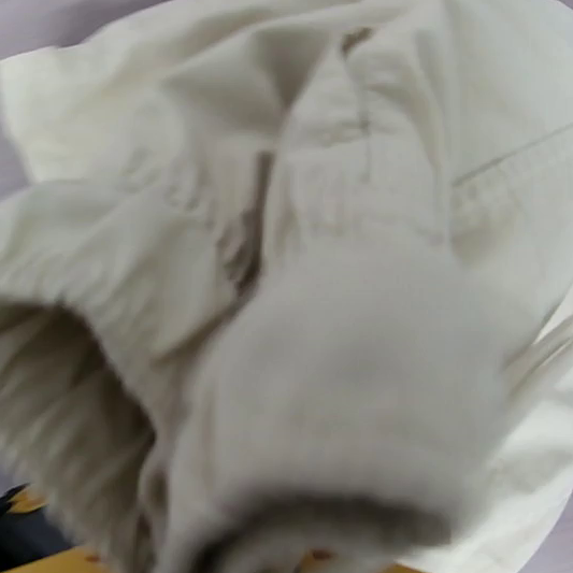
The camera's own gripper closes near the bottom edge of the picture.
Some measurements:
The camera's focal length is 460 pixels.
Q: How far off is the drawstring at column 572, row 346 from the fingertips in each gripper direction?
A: 13.9 centimetres to the right / 1.5 centimetres up / 6.1 centimetres forward
